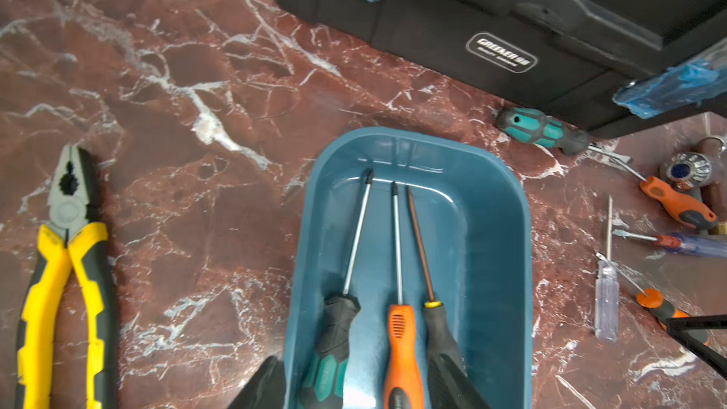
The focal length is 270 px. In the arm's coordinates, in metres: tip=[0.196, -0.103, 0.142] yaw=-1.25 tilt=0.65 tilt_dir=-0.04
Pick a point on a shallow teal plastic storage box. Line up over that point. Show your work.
Shallow teal plastic storage box: pixel (489, 243)
Going straight down, the gripper lands at: (315, 302)
Offset right in the image ≈ 0.144 m
Offset up in the image ≈ 0.043 m
Image right, in the arm's axes = (cos(yaw), sin(yaw)) = (cos(-1.25), sin(-1.25)) = (0.315, -0.949)
Image up, in the arm's axes = (-sin(yaw), cos(yaw)) = (0.949, 0.315)
Move = offset right × image right + offset up × image up = 0.144 × (0.315, -0.949) + 0.043 × (0.949, 0.315) = (0.086, -0.123) m
Target = tip + move = (0.196, -0.103) + (0.086, -0.123) = (0.282, -0.226) m
Length of the move = √(0.086² + (-0.123)²) = 0.150 m
Already lined up (within 0.02 m)? 0.150 ≥ 0.02, so no
